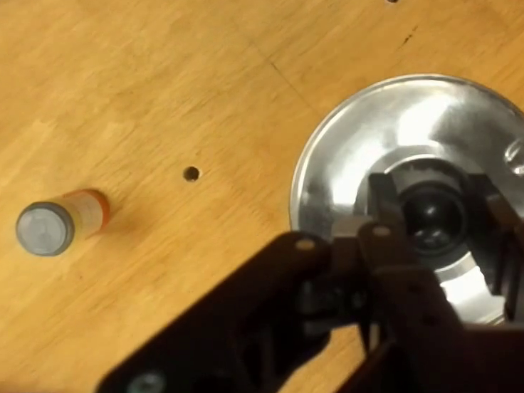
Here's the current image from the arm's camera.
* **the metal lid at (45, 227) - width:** 2.7 centimeters.
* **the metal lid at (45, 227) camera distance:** 25.7 centimeters.
